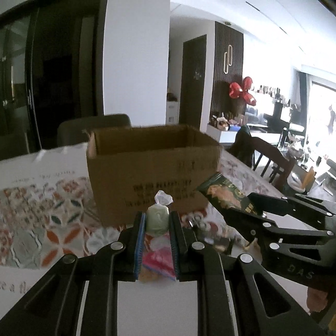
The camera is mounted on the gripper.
<question>The small pale green wrapped snack near (157, 220) or the packet near (226, 193), farther from camera? Format: JSON</question>
<answer>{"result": "packet"}</answer>
<question>The surface at (107, 45) or the open cardboard box near (154, 170), farther from camera? Format: JSON</question>
<answer>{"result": "surface at (107, 45)"}</answer>
<question>The surface at (46, 152) or the patterned floral cloth near (29, 212), farther from camera? Format: JSON</question>
<answer>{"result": "surface at (46, 152)"}</answer>
<question>The surface at (94, 207) or the surface at (90, 94), farther from camera? Format: JSON</question>
<answer>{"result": "surface at (90, 94)"}</answer>
<question>The surface at (126, 207) or the surface at (189, 60), farther from camera? Format: JSON</question>
<answer>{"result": "surface at (189, 60)"}</answer>
<question>distance the open cardboard box near (154, 170) and the patterned floral cloth near (29, 212)
Answer in centimetres. Format: JSON</question>
<answer>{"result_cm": 33.3}</answer>
<question>Quick check: how far is the packet near (226, 193) from the small pale green wrapped snack near (157, 220) (centimetres)? Format: JSON</question>
<answer>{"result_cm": 8.4}</answer>
